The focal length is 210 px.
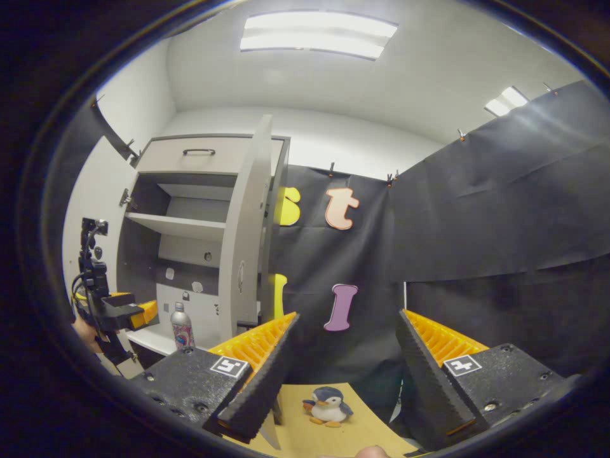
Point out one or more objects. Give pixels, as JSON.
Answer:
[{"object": "penguin toy", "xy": [328, 407]}, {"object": "tan tabletop", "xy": [344, 436]}]

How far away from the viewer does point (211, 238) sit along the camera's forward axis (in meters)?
0.70

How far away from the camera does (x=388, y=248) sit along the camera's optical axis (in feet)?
3.49

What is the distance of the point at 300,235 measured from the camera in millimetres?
1065

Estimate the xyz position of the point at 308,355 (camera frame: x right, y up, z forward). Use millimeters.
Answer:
(-20, -733, 868)

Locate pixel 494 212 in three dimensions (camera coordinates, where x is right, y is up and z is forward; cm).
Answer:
(63.9, 7.3, 47.5)

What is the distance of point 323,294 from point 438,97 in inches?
92.10

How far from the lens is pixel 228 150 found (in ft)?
1.85

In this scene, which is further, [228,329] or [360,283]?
[360,283]

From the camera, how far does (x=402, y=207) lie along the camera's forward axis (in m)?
1.05

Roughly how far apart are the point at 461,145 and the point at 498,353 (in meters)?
1.03

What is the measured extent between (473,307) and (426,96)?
2217 mm

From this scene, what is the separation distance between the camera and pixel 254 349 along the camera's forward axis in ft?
0.31

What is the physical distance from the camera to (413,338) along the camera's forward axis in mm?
91

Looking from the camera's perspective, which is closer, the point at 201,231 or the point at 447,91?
the point at 201,231

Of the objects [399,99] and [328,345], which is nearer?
[328,345]

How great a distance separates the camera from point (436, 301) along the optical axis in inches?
26.33

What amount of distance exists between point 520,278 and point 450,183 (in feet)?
1.85
